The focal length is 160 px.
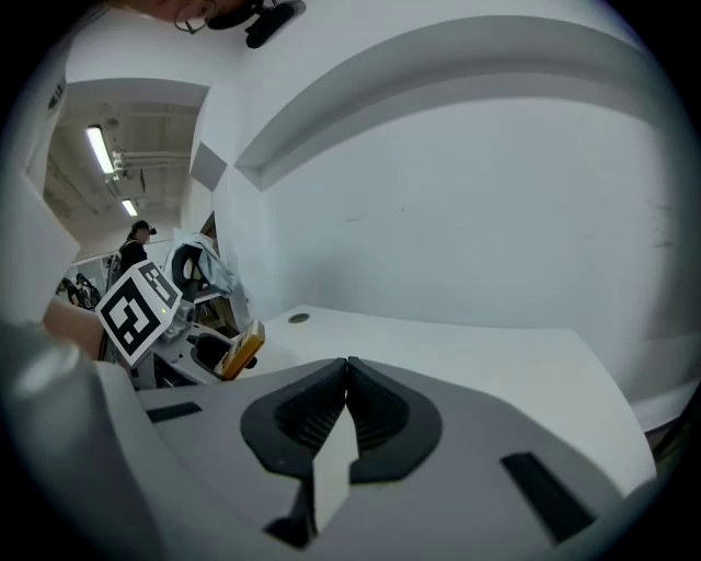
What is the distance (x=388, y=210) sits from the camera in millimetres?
464

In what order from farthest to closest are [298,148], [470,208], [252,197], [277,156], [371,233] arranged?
[252,197]
[277,156]
[298,148]
[371,233]
[470,208]

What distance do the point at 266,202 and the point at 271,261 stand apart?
326 millimetres

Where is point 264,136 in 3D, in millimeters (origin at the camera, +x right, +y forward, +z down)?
(-367, 520, -590)

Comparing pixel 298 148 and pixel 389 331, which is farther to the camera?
pixel 298 148

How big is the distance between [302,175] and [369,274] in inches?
19.52

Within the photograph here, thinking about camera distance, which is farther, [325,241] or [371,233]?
[325,241]

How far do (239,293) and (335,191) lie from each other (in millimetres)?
724

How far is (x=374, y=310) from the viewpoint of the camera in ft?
1.87

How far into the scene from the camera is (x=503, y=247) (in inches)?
12.49

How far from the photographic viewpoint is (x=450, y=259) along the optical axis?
39.9 cm

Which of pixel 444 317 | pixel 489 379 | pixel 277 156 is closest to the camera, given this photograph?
pixel 489 379

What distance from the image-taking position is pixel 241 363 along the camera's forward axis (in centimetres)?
13.9

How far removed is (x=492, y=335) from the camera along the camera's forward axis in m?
0.28

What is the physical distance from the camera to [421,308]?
47.4 centimetres

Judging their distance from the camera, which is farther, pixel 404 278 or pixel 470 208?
pixel 404 278

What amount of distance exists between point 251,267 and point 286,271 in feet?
0.62

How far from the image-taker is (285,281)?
0.84m

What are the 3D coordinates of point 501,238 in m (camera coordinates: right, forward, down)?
(0.362, 0.316, -0.094)

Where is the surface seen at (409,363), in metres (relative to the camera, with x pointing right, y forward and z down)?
(0.102, 0.269, 0.155)

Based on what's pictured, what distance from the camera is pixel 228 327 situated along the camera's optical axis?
2.06 metres

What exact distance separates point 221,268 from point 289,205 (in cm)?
40.1

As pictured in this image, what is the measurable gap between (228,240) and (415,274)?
2.971ft
